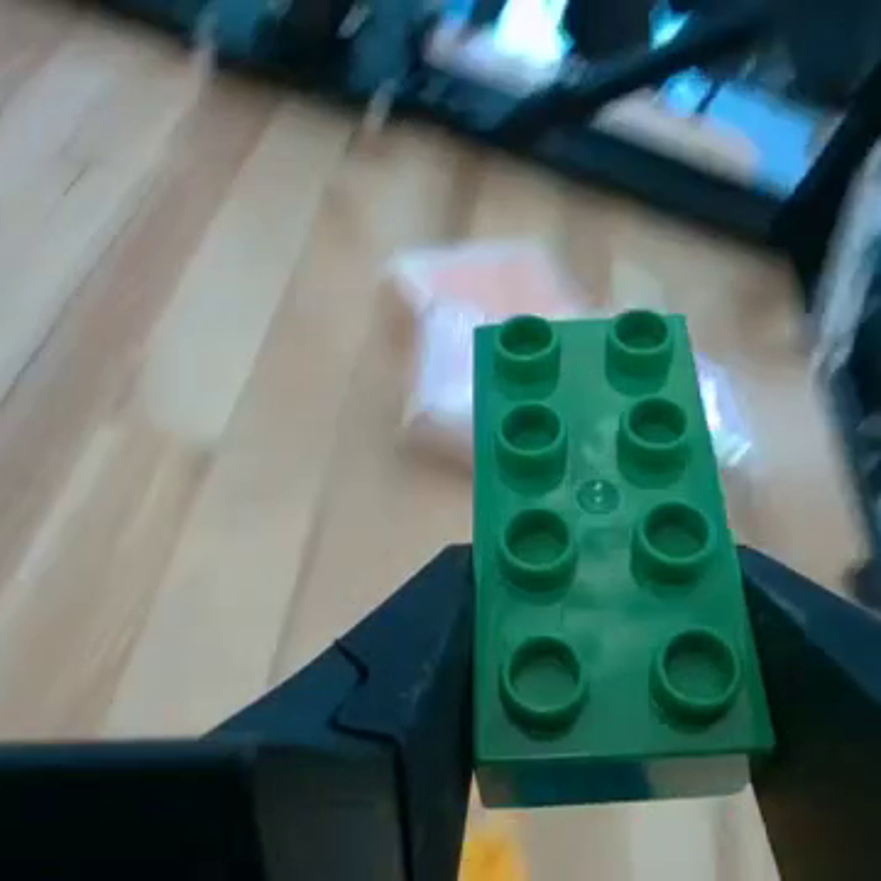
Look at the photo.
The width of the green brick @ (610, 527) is 0.032 m.
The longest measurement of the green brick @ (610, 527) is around 0.065 m.
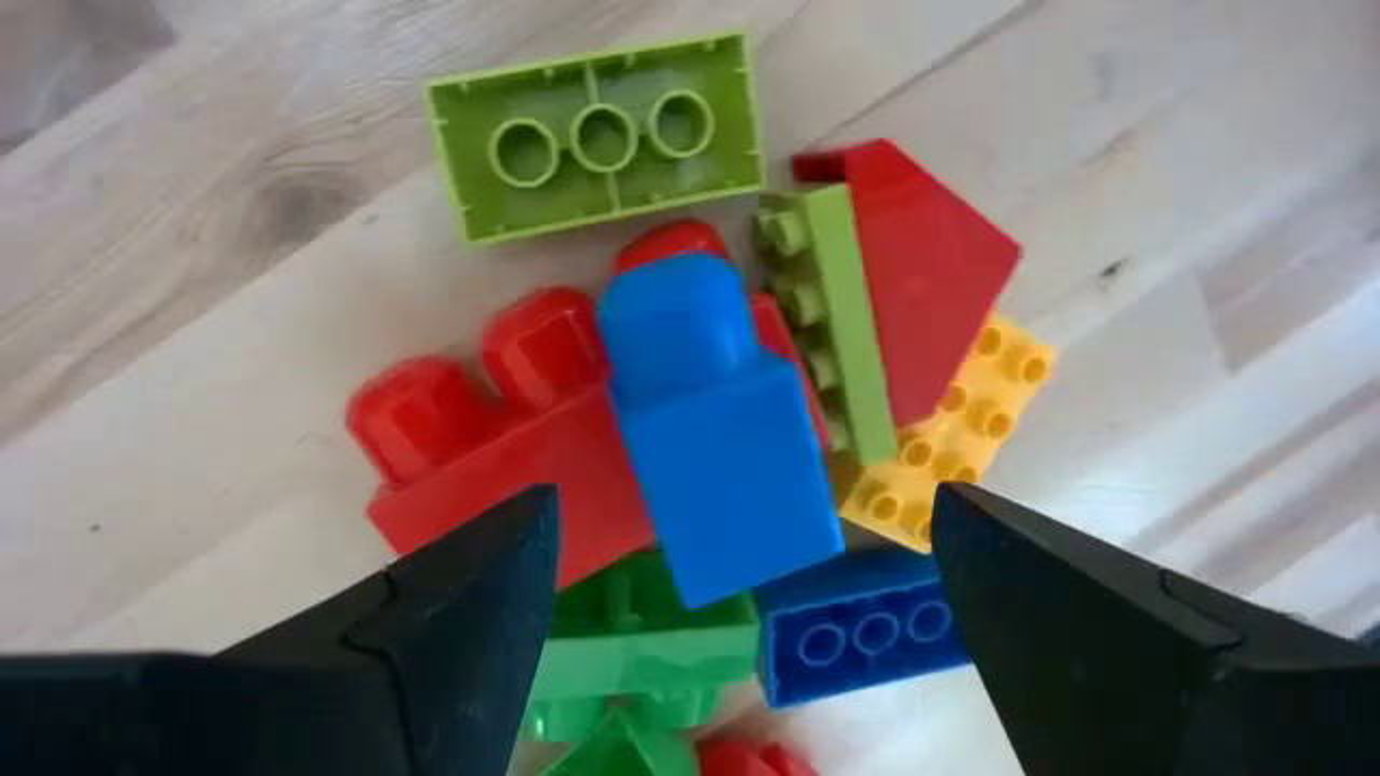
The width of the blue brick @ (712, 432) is 0.032 m.
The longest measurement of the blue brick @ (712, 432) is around 0.063 m.
